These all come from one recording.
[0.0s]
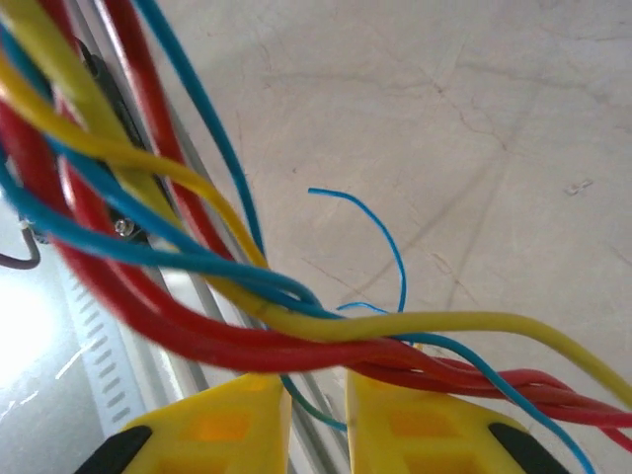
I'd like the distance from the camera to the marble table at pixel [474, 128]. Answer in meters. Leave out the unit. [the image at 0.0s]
0.210
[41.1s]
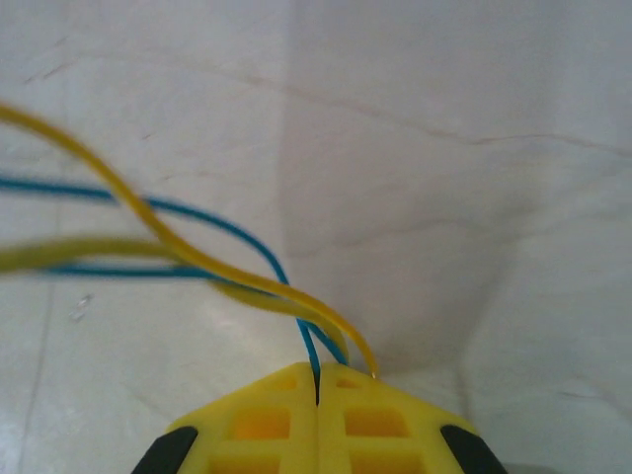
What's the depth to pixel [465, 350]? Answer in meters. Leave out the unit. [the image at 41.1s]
0.087
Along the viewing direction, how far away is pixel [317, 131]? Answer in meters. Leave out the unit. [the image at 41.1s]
0.098
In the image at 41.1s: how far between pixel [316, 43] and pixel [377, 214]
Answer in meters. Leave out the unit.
0.046
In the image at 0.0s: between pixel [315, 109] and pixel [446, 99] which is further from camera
pixel [315, 109]
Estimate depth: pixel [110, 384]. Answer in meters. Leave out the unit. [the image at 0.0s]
0.270
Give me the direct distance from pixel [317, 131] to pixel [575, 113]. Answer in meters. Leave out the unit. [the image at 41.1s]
0.056
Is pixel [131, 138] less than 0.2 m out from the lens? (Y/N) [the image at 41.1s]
Y
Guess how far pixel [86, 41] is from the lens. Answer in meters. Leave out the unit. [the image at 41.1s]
0.124
